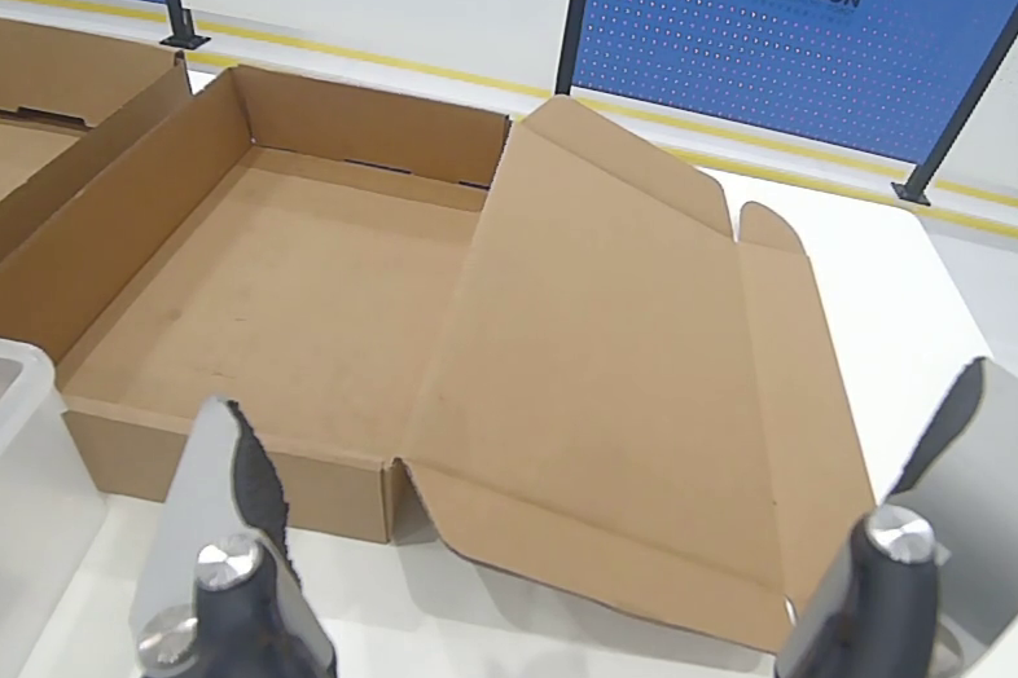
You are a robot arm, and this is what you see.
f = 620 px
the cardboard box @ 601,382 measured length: 48.1 centimetres
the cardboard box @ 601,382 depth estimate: 33.6 centimetres
